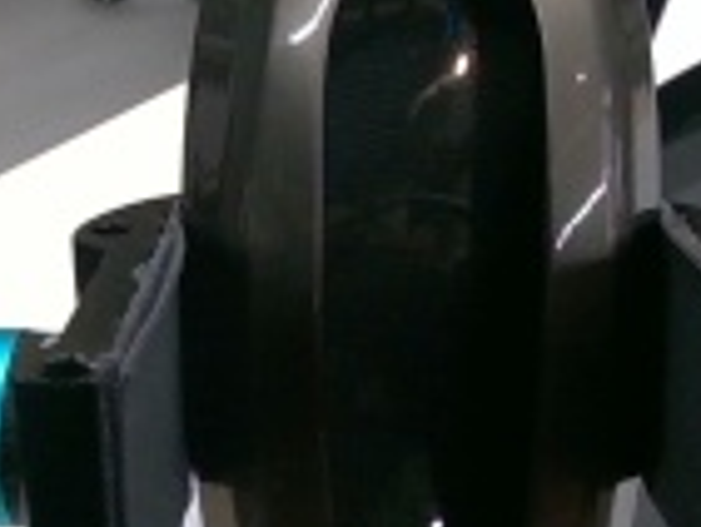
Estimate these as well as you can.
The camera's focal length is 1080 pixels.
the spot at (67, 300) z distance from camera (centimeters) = 34.5
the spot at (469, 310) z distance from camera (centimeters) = 8.0
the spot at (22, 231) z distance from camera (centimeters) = 36.4
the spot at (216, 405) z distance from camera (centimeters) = 8.4
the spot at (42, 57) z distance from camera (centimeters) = 130.2
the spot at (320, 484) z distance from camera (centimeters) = 8.2
